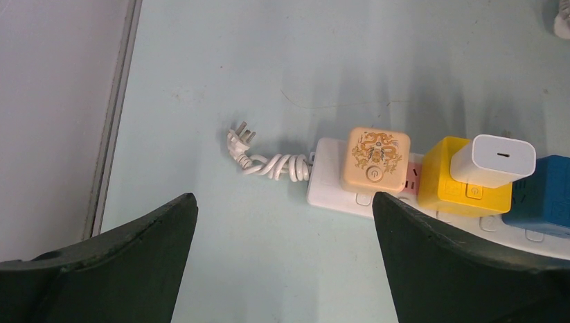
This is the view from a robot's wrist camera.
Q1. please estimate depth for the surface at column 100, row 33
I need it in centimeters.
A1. 45.0 cm

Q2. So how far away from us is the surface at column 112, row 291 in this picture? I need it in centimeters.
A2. 7.7 cm

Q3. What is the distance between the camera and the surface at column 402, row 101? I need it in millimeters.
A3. 365 mm

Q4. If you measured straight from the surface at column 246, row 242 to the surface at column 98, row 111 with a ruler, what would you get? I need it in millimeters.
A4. 308 mm

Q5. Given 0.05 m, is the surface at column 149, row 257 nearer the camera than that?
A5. No

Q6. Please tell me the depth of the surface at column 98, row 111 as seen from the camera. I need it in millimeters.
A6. 454 mm

